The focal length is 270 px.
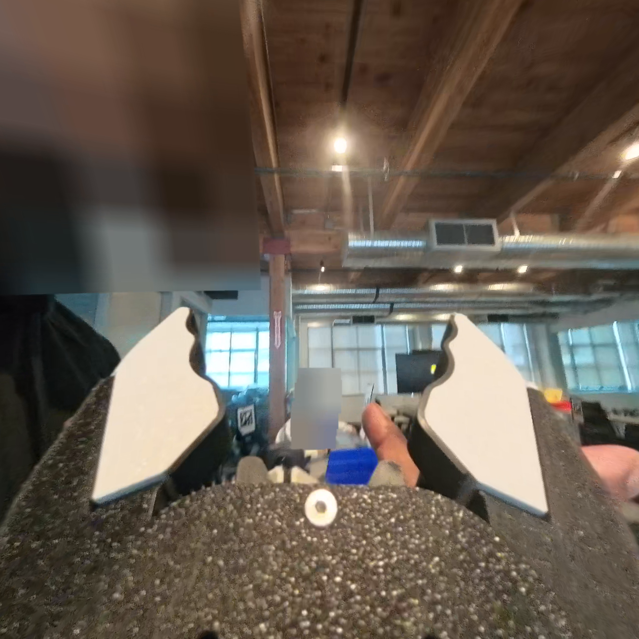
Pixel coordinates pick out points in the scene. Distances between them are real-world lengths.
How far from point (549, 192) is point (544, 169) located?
1.011 metres

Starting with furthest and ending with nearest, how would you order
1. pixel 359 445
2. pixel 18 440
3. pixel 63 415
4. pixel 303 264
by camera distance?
pixel 303 264 → pixel 359 445 → pixel 63 415 → pixel 18 440

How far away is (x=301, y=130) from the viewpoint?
2.285m

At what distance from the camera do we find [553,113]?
217.4 cm

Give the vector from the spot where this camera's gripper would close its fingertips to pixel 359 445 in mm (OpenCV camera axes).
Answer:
(154, 498, 895)

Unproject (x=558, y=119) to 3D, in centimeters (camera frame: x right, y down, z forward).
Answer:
(198.4, -165.8, 222.4)

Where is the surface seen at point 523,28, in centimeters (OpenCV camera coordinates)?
(124.0, -176.7, 162.8)

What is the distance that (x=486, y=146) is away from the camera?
2486 mm

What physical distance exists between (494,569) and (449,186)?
3.626 m

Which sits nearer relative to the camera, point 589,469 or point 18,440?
point 589,469

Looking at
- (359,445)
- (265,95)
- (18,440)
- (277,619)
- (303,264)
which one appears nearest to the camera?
(277,619)

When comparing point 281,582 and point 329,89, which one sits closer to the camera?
point 281,582

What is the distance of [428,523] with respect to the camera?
4.7 centimetres

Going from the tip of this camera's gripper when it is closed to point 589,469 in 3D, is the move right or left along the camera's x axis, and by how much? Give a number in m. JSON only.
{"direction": "right", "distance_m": 0.060}

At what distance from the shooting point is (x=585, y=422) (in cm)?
323.6

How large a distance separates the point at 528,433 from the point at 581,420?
14.771 feet

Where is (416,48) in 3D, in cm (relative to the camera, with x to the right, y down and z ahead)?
(63.0, -175.2, 173.5)

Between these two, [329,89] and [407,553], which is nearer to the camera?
[407,553]

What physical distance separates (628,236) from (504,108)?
2193 millimetres

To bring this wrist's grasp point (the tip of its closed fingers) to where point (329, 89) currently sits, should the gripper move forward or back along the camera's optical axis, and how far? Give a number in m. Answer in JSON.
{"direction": "forward", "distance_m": 1.828}

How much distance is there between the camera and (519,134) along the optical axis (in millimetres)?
2361

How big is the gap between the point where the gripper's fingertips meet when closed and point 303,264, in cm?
469.3

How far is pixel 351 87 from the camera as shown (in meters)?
1.960

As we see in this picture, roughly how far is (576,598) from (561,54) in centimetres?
293.0

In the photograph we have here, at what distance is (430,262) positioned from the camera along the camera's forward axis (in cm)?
292.6

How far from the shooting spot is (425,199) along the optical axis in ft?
10.557

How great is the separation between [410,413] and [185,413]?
4990mm
